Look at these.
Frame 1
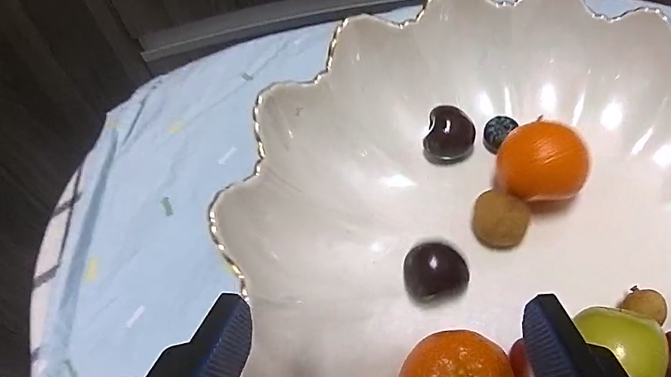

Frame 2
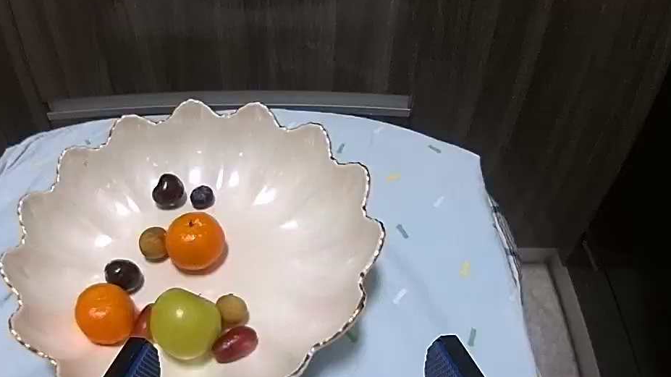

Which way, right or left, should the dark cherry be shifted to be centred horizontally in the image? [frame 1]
Left
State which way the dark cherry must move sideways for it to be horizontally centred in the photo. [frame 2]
Right
